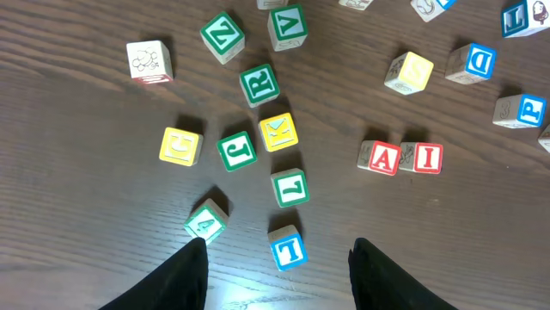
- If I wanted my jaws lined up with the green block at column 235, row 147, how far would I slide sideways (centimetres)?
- 3.7 centimetres left
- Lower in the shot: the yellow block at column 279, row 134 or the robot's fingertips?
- The robot's fingertips
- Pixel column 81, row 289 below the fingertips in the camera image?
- Yes
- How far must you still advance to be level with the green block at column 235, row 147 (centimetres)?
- 16.2 centimetres
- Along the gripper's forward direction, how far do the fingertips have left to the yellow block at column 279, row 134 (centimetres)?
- 17.2 centimetres
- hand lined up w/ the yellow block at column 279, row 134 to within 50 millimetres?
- Yes
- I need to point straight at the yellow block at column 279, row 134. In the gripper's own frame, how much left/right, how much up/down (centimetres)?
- 0.3 centimetres right, 2.5 centimetres down
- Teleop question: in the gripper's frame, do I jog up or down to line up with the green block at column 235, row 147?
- Down
